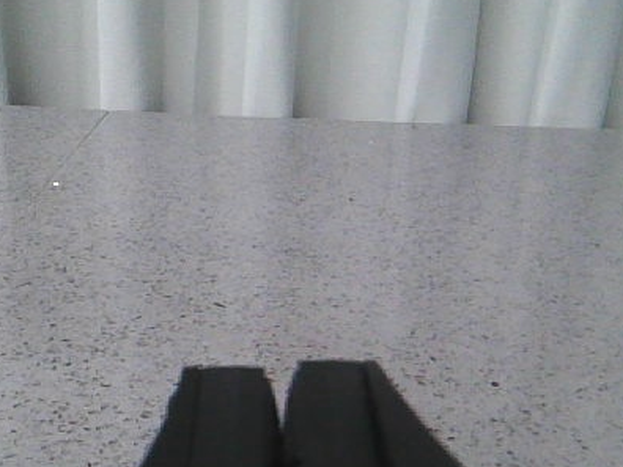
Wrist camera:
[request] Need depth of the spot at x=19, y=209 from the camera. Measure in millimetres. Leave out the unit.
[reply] 455
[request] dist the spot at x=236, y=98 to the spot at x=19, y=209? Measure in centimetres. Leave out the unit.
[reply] 28.5
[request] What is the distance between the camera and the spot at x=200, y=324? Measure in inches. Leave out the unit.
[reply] 13.6
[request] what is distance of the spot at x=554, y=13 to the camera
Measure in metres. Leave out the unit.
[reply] 0.676
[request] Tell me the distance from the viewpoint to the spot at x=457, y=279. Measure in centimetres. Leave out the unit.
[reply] 40.7
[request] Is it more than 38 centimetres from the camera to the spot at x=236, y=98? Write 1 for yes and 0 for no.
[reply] 1
